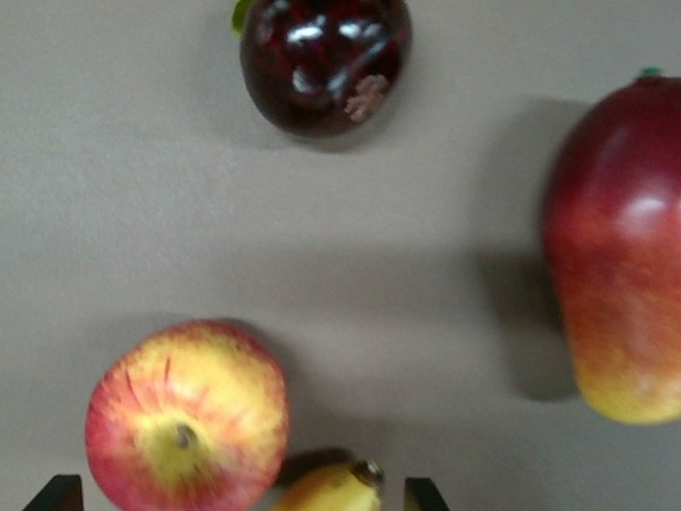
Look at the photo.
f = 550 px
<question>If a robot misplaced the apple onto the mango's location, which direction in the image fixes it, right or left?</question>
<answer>left</answer>
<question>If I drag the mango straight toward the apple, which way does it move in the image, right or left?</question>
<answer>left</answer>
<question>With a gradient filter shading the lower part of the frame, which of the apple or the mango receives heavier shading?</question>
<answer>the apple</answer>
